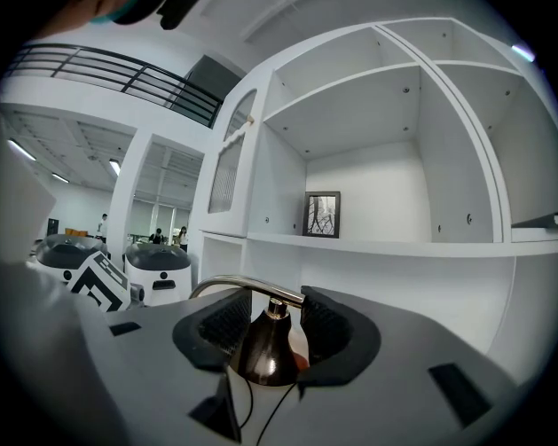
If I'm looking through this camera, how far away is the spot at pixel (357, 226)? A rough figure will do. Approximately 36 cm.
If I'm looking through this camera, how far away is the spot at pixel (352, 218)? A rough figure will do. Approximately 37 cm.
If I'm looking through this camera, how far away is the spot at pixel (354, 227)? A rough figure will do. Approximately 36 cm.
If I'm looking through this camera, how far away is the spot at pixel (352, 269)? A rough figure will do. Approximately 35 cm.
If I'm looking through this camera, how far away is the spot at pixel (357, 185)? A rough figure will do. Approximately 37 cm.
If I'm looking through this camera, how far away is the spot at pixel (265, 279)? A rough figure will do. Approximately 33 cm.
